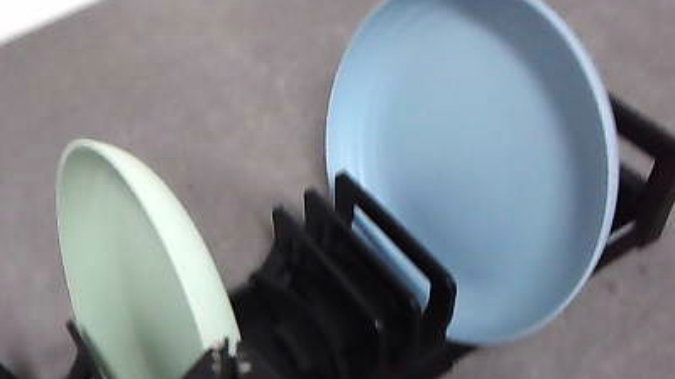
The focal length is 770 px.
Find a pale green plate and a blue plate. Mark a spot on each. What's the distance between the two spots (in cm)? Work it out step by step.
Pale green plate: pixel (151, 303), depth ≈ 42.3 cm
Blue plate: pixel (471, 119), depth ≈ 43.7 cm
Difference in the image plane ≈ 20.8 cm
Depth difference = 43.7 - 42.3 = 1.4 cm
Total distance = sqrt(difference in the image plane^2 + depth difference^2) = sqrt(20.8^2 + 1.4^2) = 20.8 cm
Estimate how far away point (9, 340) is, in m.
0.52
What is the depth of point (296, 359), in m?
0.46
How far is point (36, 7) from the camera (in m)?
0.76
